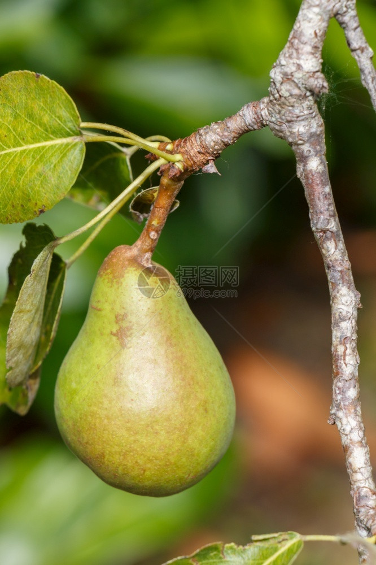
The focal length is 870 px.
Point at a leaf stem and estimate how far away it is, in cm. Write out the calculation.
Position in the image: (110, 207)
Edge pixels: (56, 246), (163, 159)
Span in pixels = √((163 - 56)² + (246 - 159)²) = 138 px
Physical span ≈ 4.8 cm
Distance = focal length × physical span / span in pixels = 870 × 4.8 / 138 = 30.3 cm
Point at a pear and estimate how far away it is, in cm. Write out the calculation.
Position in the image: (144, 384)
Edge pixels: (122, 245), (160, 496)
Span in pixels = √((160 - 122)² + (496 - 245)²) = 254 px
Physical span ≈ 8.9 cm
Distance = focal length × physical span / span in pixels = 870 × 8.9 / 254 = 30.5 cm
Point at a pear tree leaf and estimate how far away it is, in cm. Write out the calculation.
Position in the image: (33, 304)
Edge pixels: (22, 384), (44, 226)
Span in pixels = √((44 - 22)² + (384 - 226)²) = 160 px
Physical span ≈ 5.8 cm
Distance = focal length × physical span / span in pixels = 870 × 5.8 / 160 = 31.5 cm
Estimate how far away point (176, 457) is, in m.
0.296
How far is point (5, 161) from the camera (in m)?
0.285
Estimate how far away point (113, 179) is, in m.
0.357
